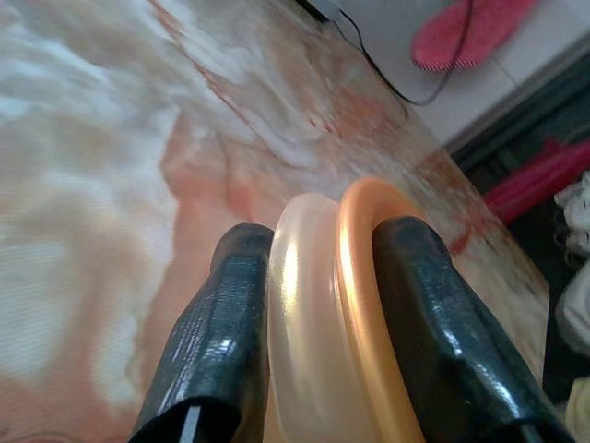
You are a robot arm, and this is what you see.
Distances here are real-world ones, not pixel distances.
The distance of the spot at 310,69 from the spot at 234,200 is about 10.6 in.
From where the picture was taken, the spot at 295,359 is about 2.7 in away.
Measured from the camera, the farther of the spot at 43,112 and the spot at 209,29 is the spot at 209,29.
Ranking the spot at 274,58 and the spot at 310,69 by depth, the farther comes out as the spot at 310,69.
